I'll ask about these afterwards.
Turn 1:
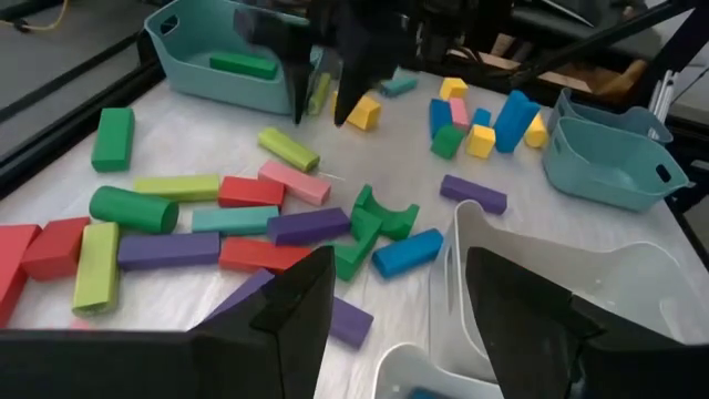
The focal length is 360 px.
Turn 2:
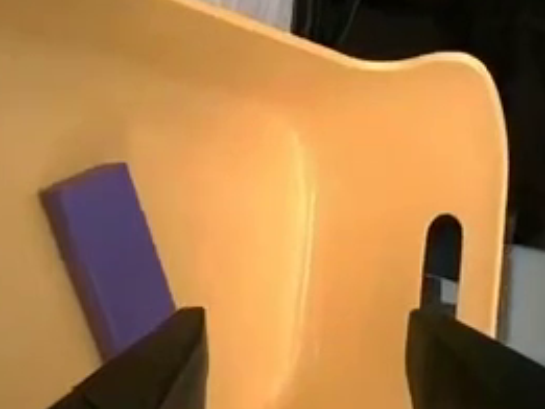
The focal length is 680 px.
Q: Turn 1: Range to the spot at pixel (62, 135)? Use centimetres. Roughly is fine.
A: ~36 cm
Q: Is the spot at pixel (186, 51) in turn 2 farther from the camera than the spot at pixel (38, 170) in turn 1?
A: Nope
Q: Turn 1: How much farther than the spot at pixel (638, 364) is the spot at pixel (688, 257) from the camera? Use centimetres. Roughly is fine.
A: ~38 cm
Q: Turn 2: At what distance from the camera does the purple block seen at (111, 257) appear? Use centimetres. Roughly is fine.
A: ~19 cm
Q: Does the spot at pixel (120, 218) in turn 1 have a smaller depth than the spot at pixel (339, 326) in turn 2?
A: Nope
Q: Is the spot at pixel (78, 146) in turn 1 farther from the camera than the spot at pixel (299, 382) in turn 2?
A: Yep
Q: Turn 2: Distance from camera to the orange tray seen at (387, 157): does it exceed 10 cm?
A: Yep
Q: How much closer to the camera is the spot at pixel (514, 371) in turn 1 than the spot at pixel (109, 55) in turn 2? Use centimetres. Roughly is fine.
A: 12 cm
